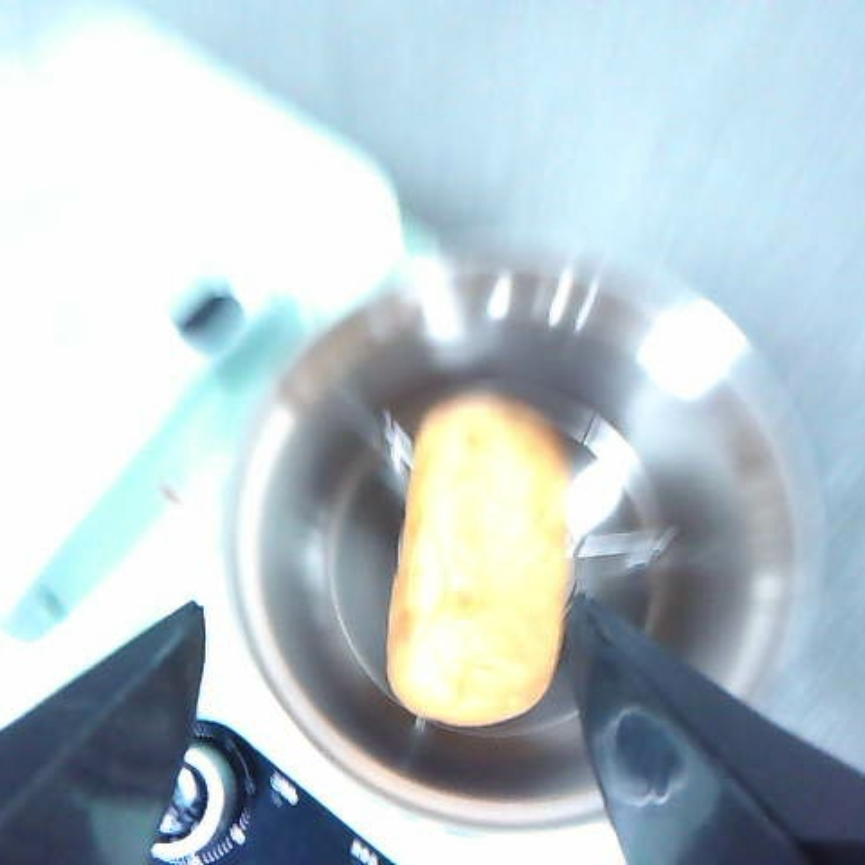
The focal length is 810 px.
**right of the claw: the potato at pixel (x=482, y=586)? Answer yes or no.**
yes

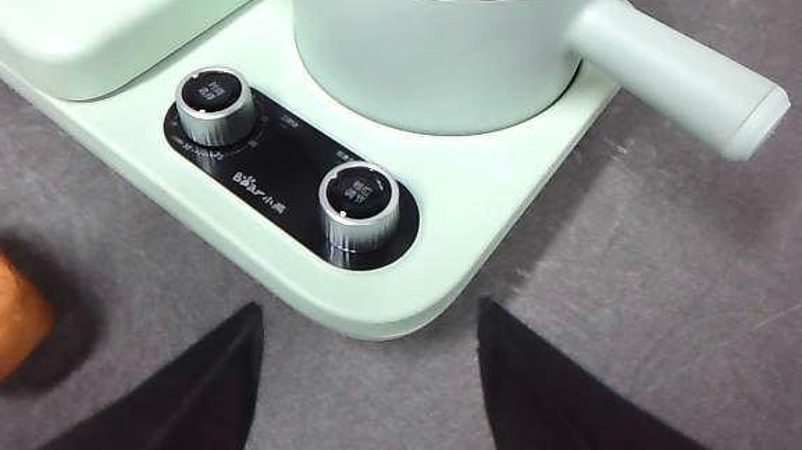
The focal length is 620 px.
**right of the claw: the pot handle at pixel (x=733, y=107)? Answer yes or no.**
yes

